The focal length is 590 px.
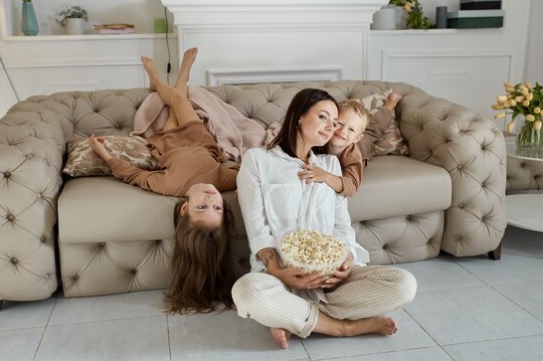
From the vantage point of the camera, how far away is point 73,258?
2.16 m

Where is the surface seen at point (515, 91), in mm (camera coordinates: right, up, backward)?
(1114, 404, -2715)

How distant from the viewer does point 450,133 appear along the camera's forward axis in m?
2.50

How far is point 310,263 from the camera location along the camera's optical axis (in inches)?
69.8

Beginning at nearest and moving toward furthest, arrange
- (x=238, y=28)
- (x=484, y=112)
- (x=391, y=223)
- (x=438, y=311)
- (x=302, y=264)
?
(x=302, y=264) < (x=438, y=311) < (x=391, y=223) < (x=238, y=28) < (x=484, y=112)

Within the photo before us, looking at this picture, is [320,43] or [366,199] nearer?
[366,199]

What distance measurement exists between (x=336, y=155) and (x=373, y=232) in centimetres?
38

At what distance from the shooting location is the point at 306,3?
362 centimetres

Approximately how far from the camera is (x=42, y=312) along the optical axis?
2108 millimetres

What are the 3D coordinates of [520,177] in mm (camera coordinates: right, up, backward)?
(1331, 16, -3178)

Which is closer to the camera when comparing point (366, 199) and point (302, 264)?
point (302, 264)

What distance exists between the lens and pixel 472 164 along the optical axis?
247 centimetres

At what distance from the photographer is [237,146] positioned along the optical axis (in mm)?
2636

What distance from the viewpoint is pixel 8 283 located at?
2.06 m

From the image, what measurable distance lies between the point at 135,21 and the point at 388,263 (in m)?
2.38

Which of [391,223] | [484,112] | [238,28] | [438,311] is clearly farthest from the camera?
[484,112]

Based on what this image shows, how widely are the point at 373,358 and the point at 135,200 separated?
992 millimetres

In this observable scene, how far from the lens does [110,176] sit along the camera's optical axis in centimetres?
242

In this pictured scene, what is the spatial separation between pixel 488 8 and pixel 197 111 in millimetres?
2474

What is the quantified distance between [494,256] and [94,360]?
5.65 ft

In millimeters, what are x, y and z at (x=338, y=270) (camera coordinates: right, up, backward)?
(217, -289, -1909)

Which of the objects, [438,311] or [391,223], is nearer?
[438,311]

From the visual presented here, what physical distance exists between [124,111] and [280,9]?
4.51 feet
